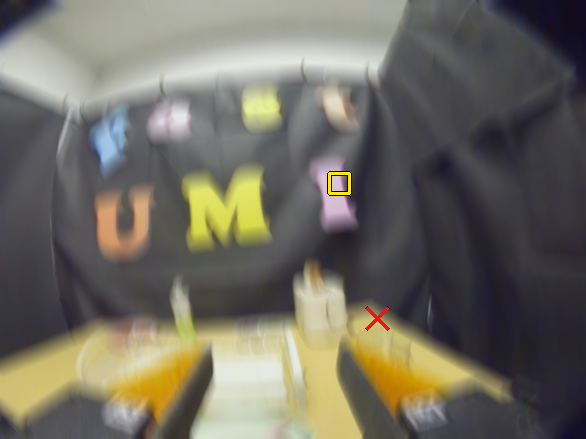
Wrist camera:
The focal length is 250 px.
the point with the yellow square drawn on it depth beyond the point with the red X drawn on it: 0.357 meters.
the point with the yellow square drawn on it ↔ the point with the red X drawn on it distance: 0.659 meters.
